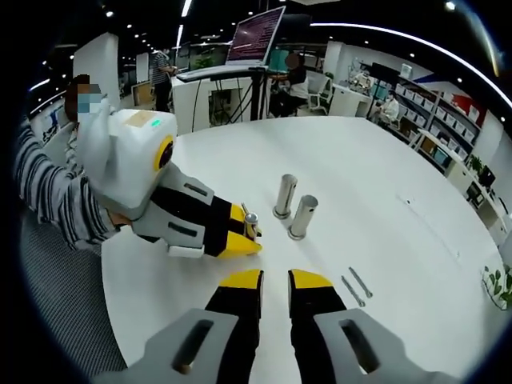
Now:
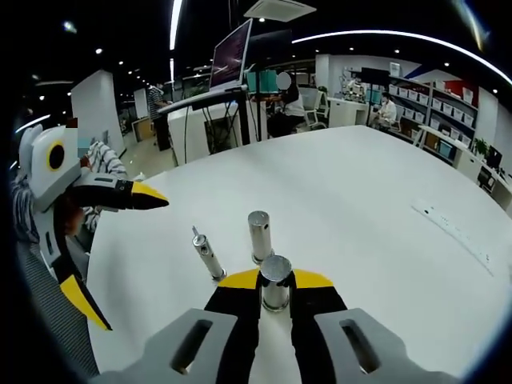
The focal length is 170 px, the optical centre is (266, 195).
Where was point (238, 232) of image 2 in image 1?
[259, 194]
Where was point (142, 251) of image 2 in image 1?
hidden
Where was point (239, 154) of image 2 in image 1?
[250, 129]
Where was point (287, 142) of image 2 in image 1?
[295, 123]
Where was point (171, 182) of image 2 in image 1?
[189, 146]
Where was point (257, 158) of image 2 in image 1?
[267, 135]
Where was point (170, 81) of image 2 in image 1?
[175, 46]
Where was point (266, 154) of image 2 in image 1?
[275, 133]
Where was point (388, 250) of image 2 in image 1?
[373, 224]
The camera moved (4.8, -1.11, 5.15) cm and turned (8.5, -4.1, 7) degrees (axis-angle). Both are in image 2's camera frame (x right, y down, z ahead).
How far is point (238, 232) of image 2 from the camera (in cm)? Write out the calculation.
Same point in image 1: (259, 194)
Lens distortion: small
Corrected for the turn = (259, 194) rotated by (-8.5, 4.1, -7) degrees = (273, 219)
Shift in x = 273 − 238 = 35 px
Pixels from centre = 273 − 266 = 7 px
Depth = (focal length × move right − pixels from centre × move ahead) / shift = (170 × 4.8 − 7 × 5.15) / 35 = (816 − 36.05) / 35 = 779.95 / 35 = 22.3 cm
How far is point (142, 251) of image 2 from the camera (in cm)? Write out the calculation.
Same point in image 1: hidden, so can't triangulate
Depth by eye ≈ 18.8 cm
